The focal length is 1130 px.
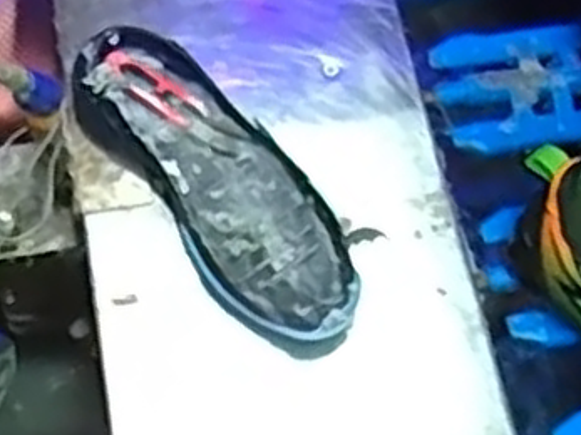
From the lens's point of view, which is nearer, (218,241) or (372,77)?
(218,241)

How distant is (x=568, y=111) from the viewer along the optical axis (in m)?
0.827

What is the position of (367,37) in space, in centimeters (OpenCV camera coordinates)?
(5.4, -12.6, 79.3)

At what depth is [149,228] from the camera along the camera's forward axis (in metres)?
0.716

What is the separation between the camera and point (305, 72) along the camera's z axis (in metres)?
0.777

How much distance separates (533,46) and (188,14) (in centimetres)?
25.9

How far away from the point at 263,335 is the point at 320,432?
75 millimetres

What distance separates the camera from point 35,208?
763 millimetres

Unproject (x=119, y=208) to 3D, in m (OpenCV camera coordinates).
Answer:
(-0.109, -0.006, 0.716)

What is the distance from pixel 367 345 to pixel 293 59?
0.676ft

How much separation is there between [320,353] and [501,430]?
117mm

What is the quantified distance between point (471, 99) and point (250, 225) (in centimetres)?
20.8

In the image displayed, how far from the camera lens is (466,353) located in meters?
0.707

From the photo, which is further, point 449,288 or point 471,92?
point 471,92

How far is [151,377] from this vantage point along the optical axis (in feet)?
2.282

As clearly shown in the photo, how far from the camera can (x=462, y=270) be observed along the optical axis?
0.731m

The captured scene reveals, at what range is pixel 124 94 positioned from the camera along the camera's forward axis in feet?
2.284

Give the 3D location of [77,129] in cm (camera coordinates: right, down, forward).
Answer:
(-13.9, -5.7, 72.8)

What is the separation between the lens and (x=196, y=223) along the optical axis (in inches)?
27.51

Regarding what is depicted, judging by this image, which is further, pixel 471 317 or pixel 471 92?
pixel 471 92

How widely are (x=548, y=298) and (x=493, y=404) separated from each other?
83 mm
